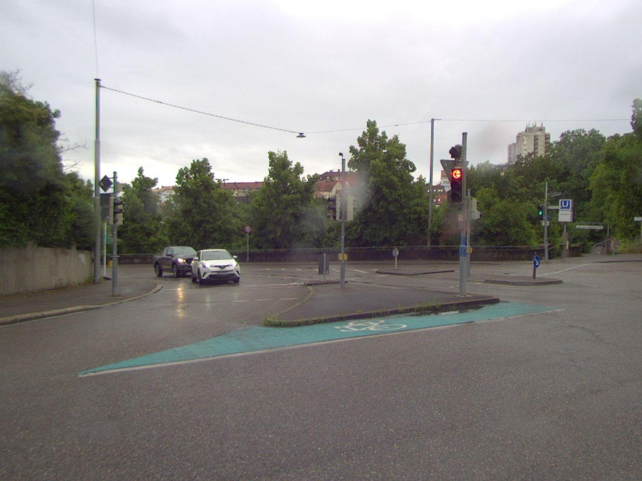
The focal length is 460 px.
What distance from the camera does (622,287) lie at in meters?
12.8

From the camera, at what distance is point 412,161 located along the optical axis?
113 ft

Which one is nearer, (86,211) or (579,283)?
(579,283)

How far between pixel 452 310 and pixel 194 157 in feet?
130

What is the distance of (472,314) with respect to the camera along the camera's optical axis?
360 inches

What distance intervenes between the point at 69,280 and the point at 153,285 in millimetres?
3756

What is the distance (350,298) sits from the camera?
1093cm

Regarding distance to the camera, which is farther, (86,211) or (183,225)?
(183,225)

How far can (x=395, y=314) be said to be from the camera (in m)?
9.19

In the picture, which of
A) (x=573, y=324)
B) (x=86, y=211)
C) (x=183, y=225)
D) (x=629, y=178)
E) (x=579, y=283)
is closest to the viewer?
(x=573, y=324)

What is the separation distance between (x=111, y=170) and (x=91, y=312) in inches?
227

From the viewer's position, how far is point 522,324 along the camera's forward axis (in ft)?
26.3

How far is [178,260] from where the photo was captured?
2662cm

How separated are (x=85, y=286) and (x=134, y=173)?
116 ft

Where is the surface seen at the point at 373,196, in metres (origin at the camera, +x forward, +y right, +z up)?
(33.68, 3.85, 3.13)

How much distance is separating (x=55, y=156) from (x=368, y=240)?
23.5 m

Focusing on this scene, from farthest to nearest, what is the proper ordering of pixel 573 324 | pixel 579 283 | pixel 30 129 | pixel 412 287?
pixel 30 129 > pixel 579 283 > pixel 412 287 > pixel 573 324

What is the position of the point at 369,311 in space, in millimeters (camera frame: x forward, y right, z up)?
(9277, 974, -1373)

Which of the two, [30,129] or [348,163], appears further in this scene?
[348,163]

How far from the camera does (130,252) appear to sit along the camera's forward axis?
49056 mm

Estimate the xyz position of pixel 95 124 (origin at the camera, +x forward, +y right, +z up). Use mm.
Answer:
(20633, -10167, 5050)

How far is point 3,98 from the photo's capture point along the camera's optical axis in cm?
1248

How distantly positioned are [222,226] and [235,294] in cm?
3087
